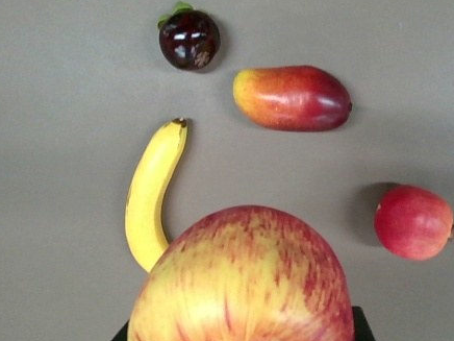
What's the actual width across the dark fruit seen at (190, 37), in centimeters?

I'd say 6.2 centimeters.

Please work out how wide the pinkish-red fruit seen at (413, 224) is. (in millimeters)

About 76 millimeters, judging by the image.

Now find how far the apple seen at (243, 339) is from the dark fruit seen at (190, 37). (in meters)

Roughly 0.346 meters.

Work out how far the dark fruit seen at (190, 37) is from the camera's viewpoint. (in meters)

0.390 meters or so.

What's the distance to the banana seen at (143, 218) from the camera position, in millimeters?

Approximately 441 millimeters.

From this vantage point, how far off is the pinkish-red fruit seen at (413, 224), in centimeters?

Close to 39.6 centimeters.

